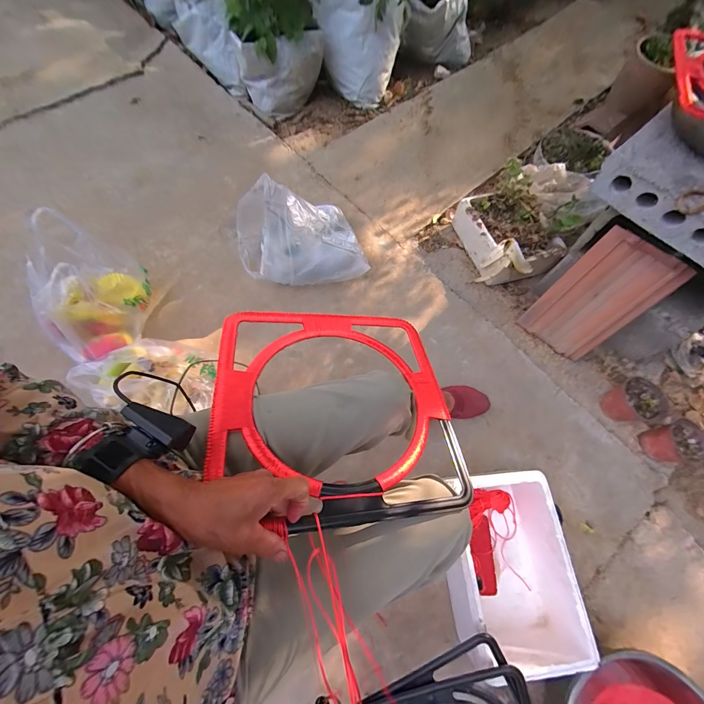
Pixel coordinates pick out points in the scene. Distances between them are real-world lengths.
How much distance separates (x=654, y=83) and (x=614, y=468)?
1.336 metres

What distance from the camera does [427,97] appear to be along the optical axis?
136.9 cm

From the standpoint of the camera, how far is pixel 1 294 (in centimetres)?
94.9

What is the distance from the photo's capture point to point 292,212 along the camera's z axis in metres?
0.797

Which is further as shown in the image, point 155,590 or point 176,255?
point 176,255

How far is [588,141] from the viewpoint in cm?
123.3

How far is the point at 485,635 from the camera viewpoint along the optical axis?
1.821ft

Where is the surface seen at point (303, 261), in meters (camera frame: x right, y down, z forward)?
(-0.139, -0.259, 0.887)

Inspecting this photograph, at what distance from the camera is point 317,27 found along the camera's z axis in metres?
1.237

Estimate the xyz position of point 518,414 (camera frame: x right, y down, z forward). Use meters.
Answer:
(0.460, 0.173, 0.853)

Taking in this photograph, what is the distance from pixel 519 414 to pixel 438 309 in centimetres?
38.1

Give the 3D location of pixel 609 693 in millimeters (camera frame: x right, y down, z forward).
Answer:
(543, 718, 650)

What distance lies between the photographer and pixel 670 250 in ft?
2.351

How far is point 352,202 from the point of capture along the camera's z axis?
1137 millimetres

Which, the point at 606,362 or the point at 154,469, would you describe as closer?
the point at 154,469

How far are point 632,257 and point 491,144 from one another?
0.793 metres

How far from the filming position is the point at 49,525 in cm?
18.9

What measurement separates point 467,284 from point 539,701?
3.354 feet

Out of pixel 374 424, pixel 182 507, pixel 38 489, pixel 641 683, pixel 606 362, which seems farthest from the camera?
pixel 606 362

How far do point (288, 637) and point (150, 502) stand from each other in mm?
202

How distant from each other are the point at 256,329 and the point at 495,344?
2.375 ft

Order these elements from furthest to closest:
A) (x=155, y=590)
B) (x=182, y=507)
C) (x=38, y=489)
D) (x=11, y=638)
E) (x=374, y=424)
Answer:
1. (x=374, y=424)
2. (x=182, y=507)
3. (x=155, y=590)
4. (x=38, y=489)
5. (x=11, y=638)

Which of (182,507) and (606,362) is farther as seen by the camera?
(606,362)
